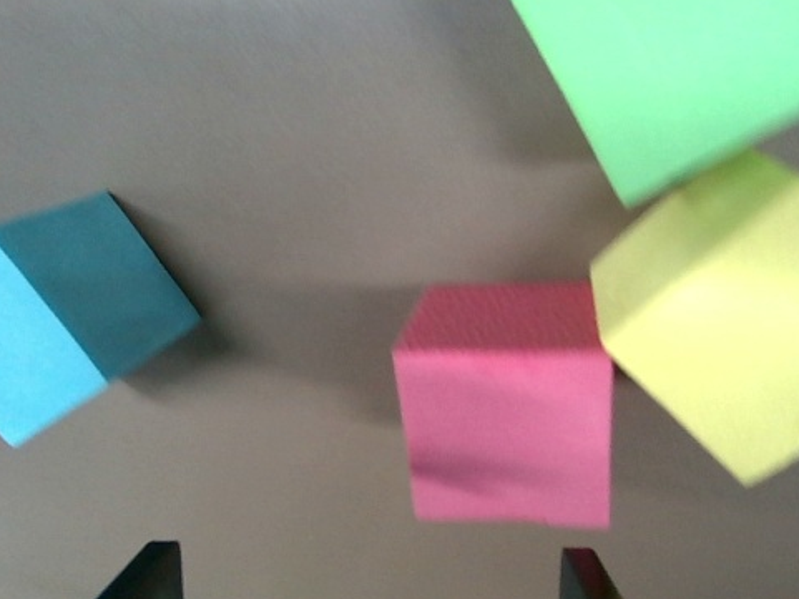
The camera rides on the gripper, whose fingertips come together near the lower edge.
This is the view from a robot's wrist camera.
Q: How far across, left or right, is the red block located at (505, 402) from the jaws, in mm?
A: 37mm to the right
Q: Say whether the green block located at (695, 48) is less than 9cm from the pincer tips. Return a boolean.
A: false
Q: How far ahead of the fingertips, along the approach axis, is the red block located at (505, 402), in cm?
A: 2.1cm
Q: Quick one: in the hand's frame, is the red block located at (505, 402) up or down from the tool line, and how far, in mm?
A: 42mm up
